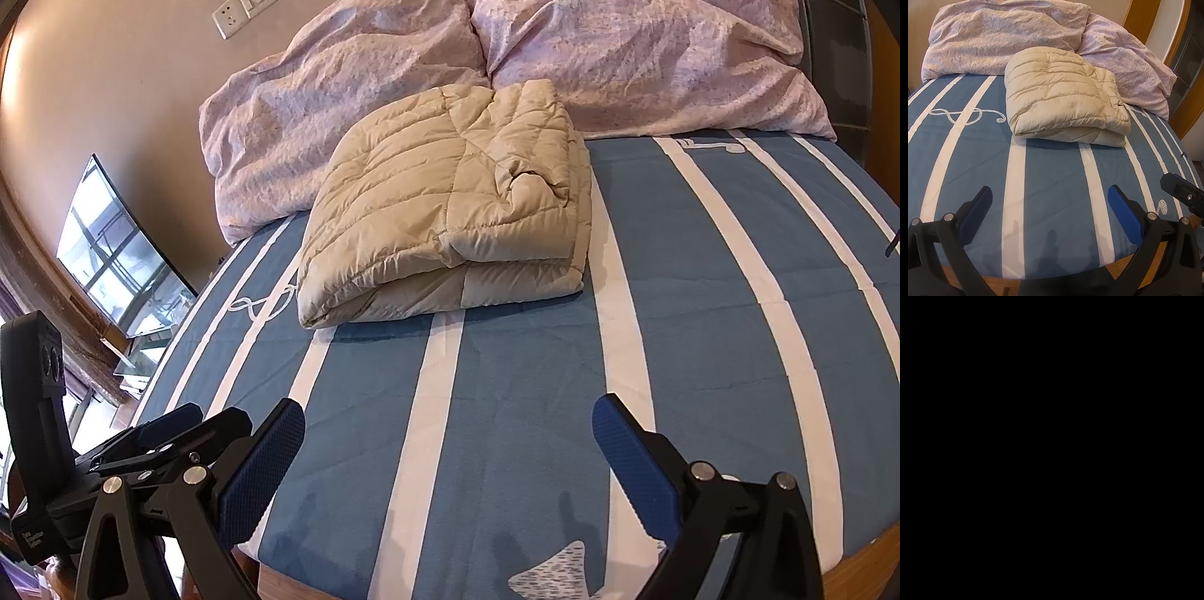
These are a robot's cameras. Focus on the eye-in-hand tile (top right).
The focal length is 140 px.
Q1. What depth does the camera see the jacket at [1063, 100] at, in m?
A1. 0.225 m.

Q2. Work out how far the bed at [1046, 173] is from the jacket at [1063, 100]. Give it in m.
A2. 0.123 m.

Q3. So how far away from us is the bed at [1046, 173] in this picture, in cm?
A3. 22.2 cm.

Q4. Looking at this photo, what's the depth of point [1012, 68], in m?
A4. 0.288 m.

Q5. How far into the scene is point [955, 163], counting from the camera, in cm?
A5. 18.6 cm.

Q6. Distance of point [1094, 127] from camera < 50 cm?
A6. Yep.

